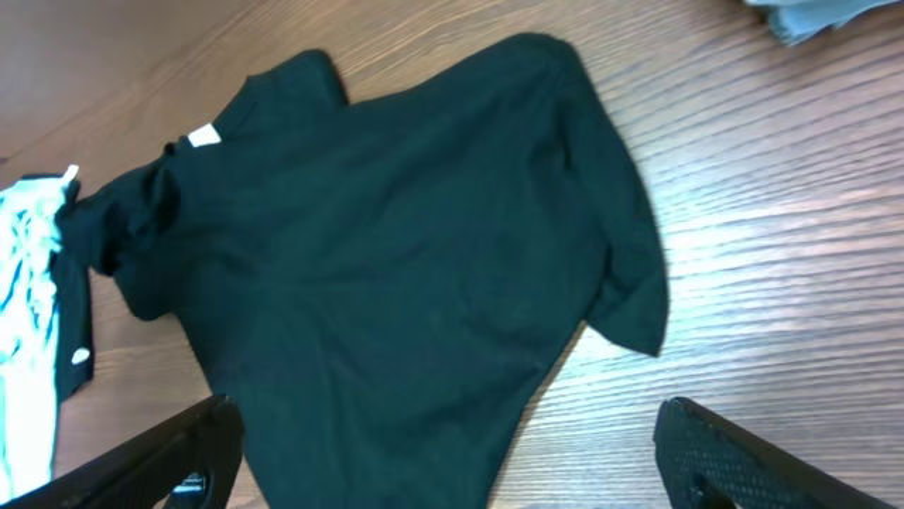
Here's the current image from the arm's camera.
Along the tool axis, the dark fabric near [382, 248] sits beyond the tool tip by 29 centimetres.
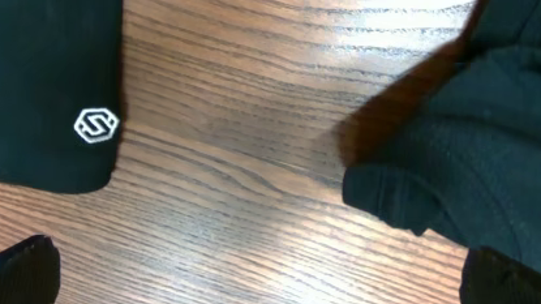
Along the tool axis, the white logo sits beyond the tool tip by 11 centimetres.
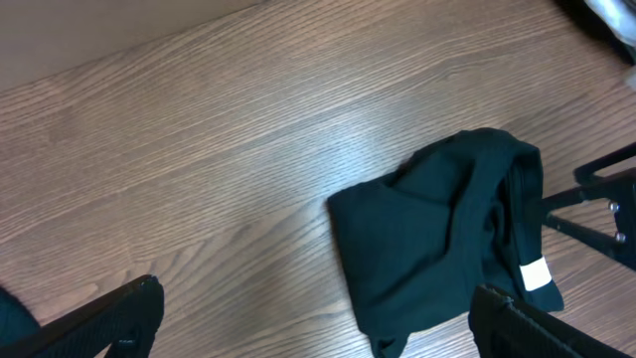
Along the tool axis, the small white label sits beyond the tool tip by 17 centimetres.
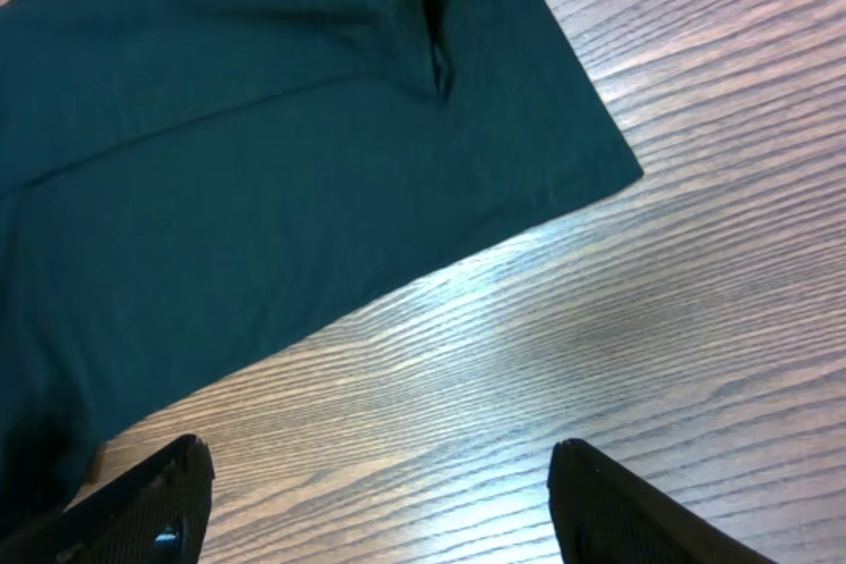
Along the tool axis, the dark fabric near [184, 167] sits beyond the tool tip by 26 centimetres.
